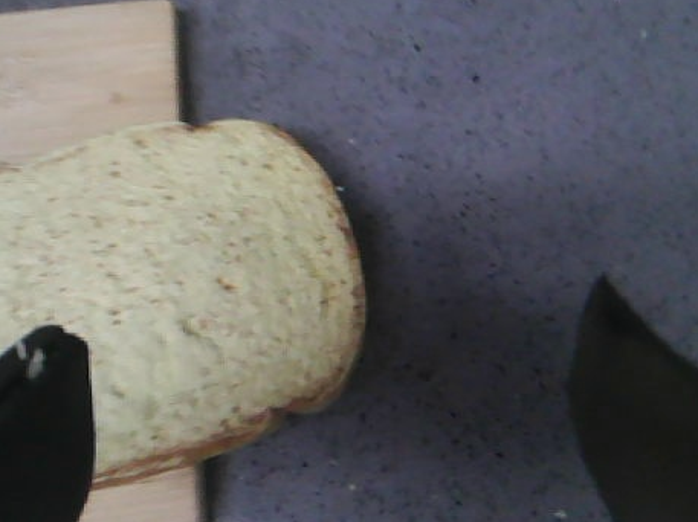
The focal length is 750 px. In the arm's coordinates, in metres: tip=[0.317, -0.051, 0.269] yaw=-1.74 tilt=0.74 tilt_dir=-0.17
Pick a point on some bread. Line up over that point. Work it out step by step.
Bread: pixel (191, 251)
Spot straight below the gripper: (331, 427)
Gap right in the picture ≈ -0.045 m
Gap up in the picture ≈ 0.054 m
Picture right, in the arm's axes = (cos(yaw), sin(yaw)) = (cos(-1.74), sin(-1.74)) = (-0.168, -0.986)
Picture up, in the arm's axes = (-sin(yaw), cos(yaw)) = (0.986, -0.168)
Move = gap right × picture right + gap up × picture up = -0.045 × (-0.168, -0.986) + 0.054 × (0.986, -0.168) = (0.061, 0.035) m
Target = tip + move = (0.317, -0.051) + (0.061, 0.035) = (0.378, -0.016) m
Distance to move = √(0.061² + 0.035²) = 0.070 m
Lined up before the move (within 0.02 m)? 0.070 ≥ 0.02, so no
